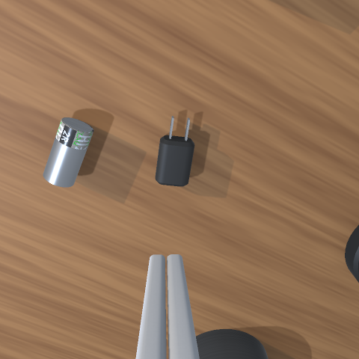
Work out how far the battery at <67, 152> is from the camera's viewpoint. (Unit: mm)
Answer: 293
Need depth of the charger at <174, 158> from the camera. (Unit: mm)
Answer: 308
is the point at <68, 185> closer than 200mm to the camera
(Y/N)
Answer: N
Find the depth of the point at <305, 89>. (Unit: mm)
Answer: 312
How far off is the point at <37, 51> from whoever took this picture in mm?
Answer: 287
